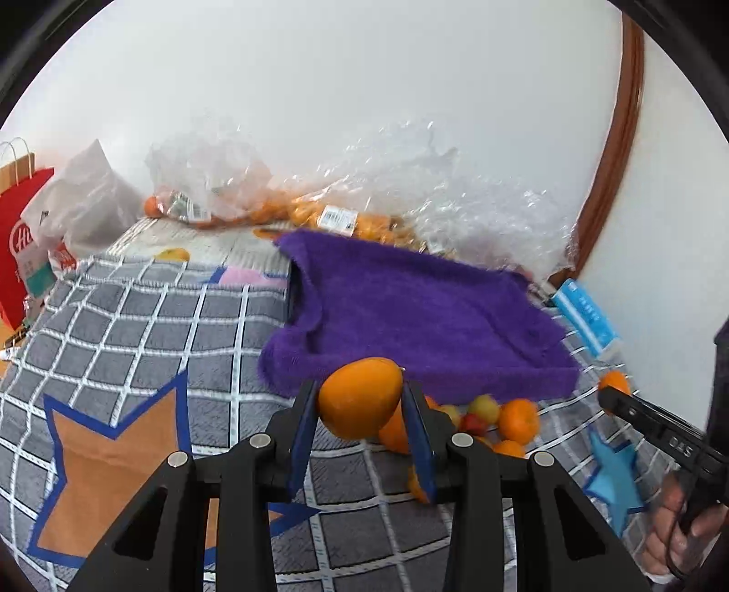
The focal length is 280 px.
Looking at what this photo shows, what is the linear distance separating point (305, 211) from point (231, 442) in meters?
0.360

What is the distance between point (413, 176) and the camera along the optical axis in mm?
425

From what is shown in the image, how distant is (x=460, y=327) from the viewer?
12.20 inches

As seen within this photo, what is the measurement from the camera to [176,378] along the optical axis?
0.534 ft

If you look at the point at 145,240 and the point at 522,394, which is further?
the point at 145,240

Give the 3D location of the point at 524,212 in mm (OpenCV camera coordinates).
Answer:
(248, -156, 350)

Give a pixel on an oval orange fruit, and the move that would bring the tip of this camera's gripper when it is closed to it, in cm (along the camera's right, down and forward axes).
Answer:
[360,396], offset (0.0, -0.4, -2.7)

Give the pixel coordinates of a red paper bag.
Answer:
[18,246]

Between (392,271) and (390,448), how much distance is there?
24.1 cm

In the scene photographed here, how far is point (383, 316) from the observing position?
0.283 meters

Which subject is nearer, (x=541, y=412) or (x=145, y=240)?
(x=541, y=412)

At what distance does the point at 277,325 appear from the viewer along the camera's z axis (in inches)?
9.10

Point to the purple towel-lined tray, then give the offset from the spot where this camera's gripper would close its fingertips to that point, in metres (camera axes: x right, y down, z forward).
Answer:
(410, 314), offset (0.055, -0.037, 0.170)

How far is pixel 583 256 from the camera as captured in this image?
0.582 meters

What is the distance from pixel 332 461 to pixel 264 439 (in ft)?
0.314

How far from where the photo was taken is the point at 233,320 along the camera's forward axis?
0.730 feet

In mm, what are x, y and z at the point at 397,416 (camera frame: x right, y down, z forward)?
(23, 61, 162)

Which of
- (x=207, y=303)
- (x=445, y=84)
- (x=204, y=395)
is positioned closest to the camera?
(x=204, y=395)

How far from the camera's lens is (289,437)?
0.079 m

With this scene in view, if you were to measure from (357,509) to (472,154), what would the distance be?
58.5cm
